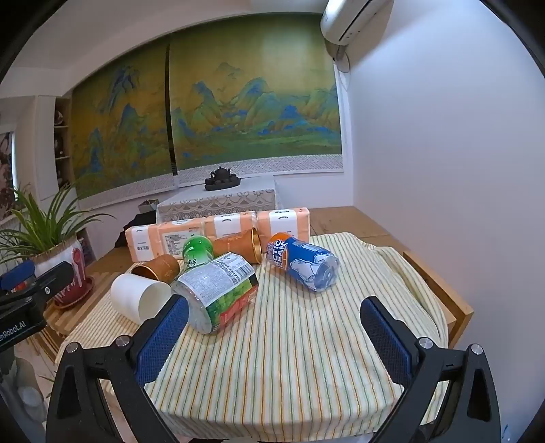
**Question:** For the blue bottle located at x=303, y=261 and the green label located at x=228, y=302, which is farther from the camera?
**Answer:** The blue bottle

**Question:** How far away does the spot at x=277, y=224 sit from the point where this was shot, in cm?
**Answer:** 43.5 cm

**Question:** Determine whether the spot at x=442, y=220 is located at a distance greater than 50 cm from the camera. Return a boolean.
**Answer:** True

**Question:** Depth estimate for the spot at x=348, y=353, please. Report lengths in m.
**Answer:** 0.205 m

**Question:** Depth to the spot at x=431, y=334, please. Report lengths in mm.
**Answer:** 196 mm

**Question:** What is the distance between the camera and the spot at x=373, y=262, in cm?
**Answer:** 38.7 cm

